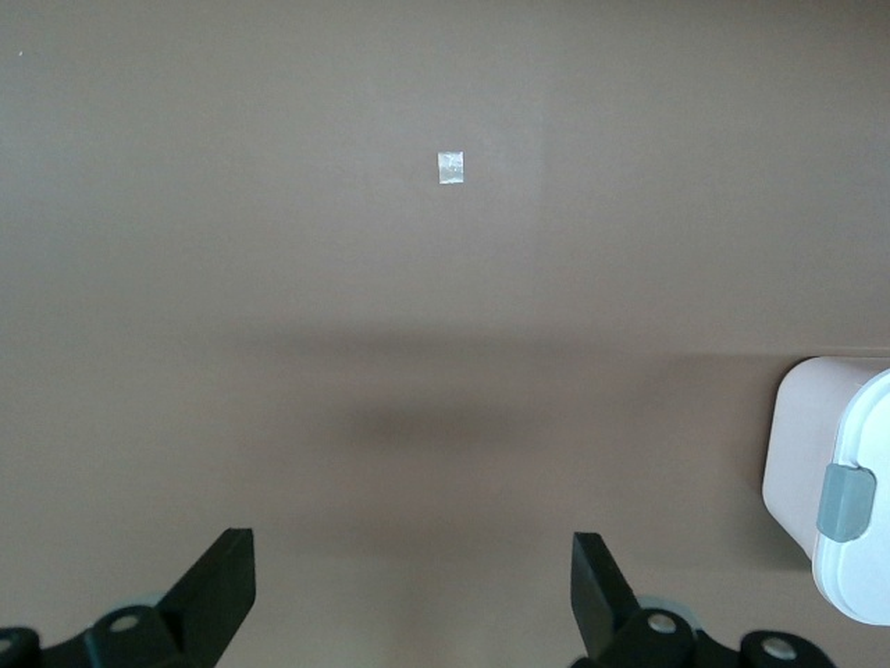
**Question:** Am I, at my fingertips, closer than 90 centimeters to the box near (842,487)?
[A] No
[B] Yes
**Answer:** [B] Yes

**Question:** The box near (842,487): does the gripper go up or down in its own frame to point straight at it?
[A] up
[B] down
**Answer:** [B] down

